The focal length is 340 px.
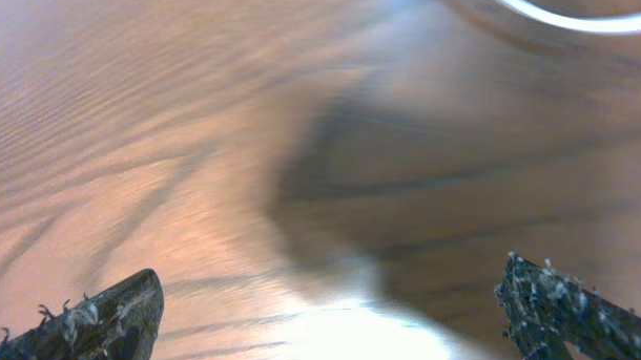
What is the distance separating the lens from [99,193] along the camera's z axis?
0.597 feet

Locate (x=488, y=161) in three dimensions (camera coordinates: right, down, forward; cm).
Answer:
(5.8, -0.7, 11.8)

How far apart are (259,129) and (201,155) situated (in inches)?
1.28

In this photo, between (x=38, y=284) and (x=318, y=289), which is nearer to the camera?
(x=318, y=289)

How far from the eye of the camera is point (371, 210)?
13.1 cm

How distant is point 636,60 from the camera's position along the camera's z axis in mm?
106

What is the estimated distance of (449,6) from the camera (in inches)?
4.97

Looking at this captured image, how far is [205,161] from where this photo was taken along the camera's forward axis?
0.524ft

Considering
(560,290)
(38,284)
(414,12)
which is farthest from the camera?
(38,284)

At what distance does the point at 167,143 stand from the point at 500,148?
0.15 meters

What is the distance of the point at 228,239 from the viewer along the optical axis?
0.500ft

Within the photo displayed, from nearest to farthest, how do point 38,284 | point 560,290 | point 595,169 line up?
point 560,290 → point 595,169 → point 38,284

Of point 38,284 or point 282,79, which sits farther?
point 38,284

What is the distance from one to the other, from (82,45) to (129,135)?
0.07 meters

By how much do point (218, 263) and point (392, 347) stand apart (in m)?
0.08

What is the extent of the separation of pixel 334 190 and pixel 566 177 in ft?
0.26

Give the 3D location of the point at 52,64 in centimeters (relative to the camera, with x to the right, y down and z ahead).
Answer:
(-16.2, -7.0, 20.4)

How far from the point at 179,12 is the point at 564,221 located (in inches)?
7.53

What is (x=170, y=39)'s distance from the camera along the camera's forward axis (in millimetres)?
172

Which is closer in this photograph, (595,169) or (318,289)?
(595,169)

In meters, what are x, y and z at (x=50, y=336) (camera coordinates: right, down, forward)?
(-0.048, 0.028, 0.061)

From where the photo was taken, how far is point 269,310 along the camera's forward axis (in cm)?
14.3

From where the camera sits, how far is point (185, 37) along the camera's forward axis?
169 millimetres
